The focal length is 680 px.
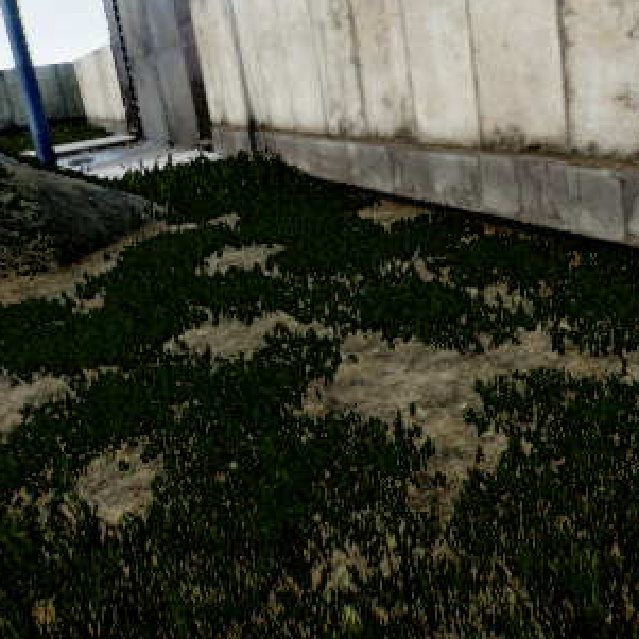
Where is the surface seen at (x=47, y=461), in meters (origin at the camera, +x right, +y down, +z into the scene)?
(-1.50, 0.75, 4.08)

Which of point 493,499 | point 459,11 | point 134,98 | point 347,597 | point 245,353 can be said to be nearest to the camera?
point 347,597

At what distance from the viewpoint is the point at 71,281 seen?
25.4 feet

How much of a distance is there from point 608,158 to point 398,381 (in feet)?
9.00

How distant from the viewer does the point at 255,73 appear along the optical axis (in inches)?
468

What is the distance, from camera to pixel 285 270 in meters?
6.77

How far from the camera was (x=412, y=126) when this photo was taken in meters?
7.83

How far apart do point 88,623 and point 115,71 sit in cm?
2439

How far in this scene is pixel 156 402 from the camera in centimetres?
466

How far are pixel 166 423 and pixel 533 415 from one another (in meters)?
2.13

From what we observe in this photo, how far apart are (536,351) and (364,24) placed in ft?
17.8

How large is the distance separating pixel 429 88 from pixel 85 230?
15.5ft

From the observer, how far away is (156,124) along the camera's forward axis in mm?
21257

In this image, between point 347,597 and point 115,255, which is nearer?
point 347,597

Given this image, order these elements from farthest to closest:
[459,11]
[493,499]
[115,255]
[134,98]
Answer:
[134,98] → [115,255] → [459,11] → [493,499]

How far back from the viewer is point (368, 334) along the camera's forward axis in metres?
5.10

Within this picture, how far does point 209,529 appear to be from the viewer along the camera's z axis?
10.8 feet

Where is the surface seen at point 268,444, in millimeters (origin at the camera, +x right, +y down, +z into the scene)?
(-260, 637, 3822)

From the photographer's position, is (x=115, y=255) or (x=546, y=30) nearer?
(x=546, y=30)

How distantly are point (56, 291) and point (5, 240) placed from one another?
1.22 m

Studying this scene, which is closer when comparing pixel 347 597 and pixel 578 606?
pixel 578 606

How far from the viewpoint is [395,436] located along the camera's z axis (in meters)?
3.67

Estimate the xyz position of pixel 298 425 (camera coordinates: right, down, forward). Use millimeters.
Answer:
(-110, 580, 4092)
